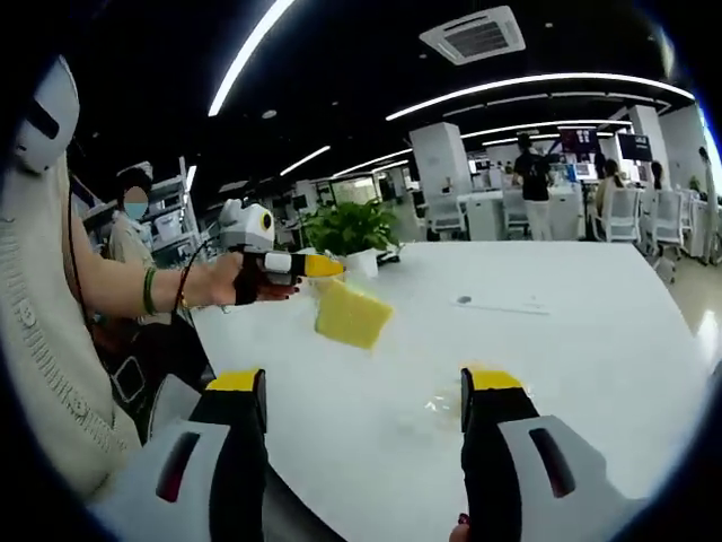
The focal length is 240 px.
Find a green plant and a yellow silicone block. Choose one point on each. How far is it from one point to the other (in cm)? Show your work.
Green plant: pixel (346, 228), depth ≈ 83.2 cm
Yellow silicone block: pixel (352, 318), depth ≈ 28.9 cm
Difference in the image plane ≈ 20.4 cm
Depth difference = 83.2 - 28.9 = 54.3 cm
Total distance = sqrt(difference in the image plane^2 + depth difference^2) = sqrt(20.4^2 + 54.3^2) = 58.0 cm
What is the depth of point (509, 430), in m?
0.050
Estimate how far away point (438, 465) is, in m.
0.222
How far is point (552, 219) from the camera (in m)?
2.213
